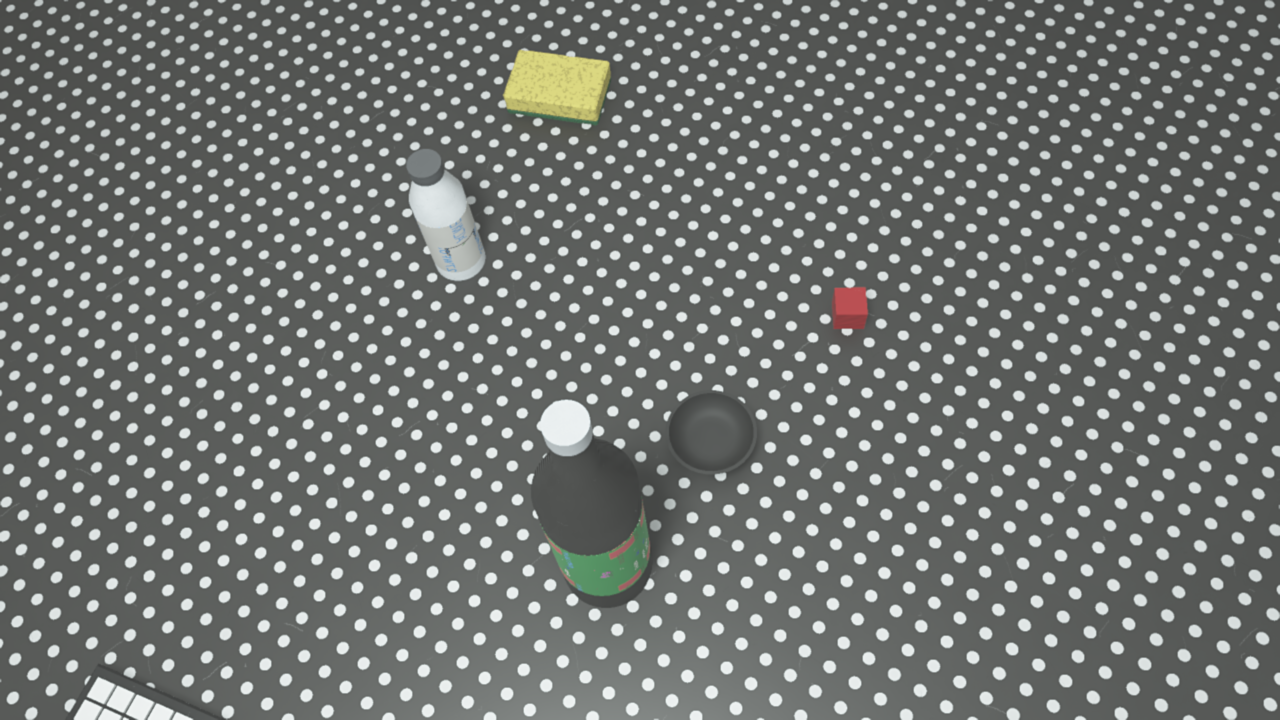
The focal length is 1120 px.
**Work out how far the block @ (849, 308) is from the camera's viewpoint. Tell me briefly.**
The camera is separated from the block @ (849, 308) by 101.0 centimeters.

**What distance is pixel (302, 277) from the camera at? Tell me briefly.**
The camera is separated from pixel (302, 277) by 109.2 centimeters.

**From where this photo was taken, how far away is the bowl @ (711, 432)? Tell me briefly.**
The distance from the camera to the bowl @ (711, 432) is 99.0 centimeters.

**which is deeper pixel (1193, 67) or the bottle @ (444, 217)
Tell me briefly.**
Of pixel (1193, 67) and the bottle @ (444, 217), the one farther from the camera is pixel (1193, 67).

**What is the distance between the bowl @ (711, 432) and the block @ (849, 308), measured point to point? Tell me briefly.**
Straight-line distance, the bowl @ (711, 432) to the block @ (849, 308): 16.9 centimeters.

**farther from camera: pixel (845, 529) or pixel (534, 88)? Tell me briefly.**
Comparing pixel (845, 529) with pixel (534, 88), the object at greater depth is pixel (534, 88).

